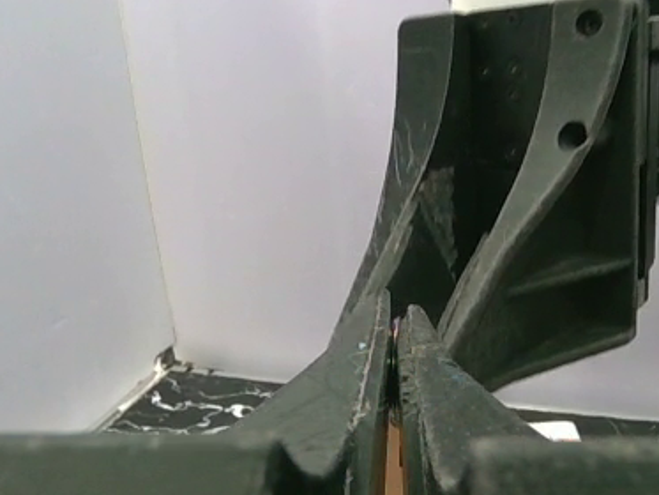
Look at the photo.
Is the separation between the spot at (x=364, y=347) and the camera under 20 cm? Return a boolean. True
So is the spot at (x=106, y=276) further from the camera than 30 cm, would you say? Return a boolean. True
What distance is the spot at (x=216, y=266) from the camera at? 84.5 cm
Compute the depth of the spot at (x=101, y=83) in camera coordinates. 76.1 cm
